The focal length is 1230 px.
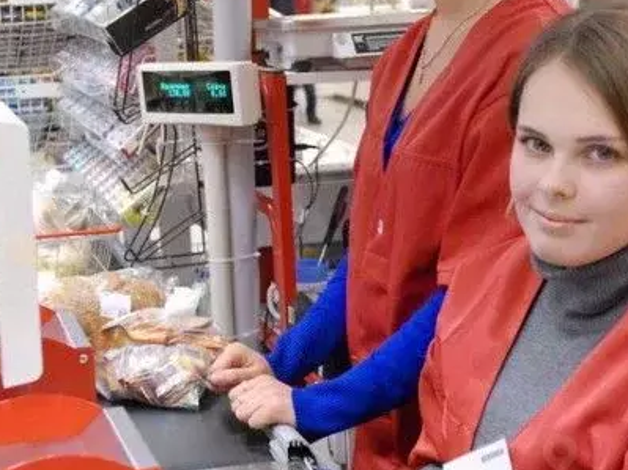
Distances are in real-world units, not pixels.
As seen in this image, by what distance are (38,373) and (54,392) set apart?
0.35 meters

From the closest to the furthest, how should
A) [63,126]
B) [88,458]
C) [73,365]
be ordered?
[88,458] → [73,365] → [63,126]

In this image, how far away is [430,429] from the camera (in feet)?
5.01

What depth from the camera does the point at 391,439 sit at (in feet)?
6.03

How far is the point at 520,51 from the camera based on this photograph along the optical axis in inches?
63.6

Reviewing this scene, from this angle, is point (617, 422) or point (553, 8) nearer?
point (617, 422)

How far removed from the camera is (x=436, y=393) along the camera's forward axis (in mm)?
1533

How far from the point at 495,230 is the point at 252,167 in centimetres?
93

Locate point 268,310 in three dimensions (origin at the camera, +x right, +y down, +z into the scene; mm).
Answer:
(-95, 156, 2534)

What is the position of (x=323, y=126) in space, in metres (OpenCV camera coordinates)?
(0.10, -1.23, 13.95)

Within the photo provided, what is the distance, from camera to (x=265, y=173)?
2.51 meters

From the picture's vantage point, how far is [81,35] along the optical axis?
139 inches

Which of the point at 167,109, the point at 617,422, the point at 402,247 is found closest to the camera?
the point at 617,422

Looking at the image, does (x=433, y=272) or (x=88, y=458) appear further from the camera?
(x=433, y=272)

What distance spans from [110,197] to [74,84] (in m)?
0.60

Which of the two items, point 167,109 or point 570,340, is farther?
point 167,109

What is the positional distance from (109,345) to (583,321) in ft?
3.08

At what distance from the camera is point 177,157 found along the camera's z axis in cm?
290

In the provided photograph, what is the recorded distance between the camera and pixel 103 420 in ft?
3.76

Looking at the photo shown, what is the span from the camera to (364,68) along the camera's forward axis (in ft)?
7.76

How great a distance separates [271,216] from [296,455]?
2.99 feet

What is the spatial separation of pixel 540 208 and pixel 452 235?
14.0 inches

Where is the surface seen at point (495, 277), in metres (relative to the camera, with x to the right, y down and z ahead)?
(0.22, 0.05, 1.50)
